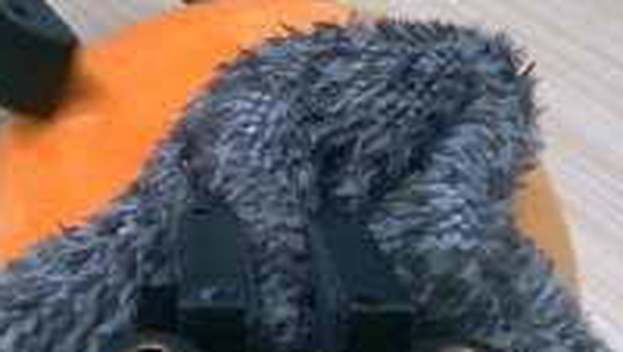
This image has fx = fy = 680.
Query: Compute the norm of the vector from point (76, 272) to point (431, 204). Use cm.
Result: 4.6
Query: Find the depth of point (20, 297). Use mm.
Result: 75
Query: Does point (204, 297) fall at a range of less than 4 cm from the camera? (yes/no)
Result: no
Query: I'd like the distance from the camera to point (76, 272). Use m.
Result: 0.079
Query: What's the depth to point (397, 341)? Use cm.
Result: 7.1
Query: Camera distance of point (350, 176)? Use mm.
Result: 94
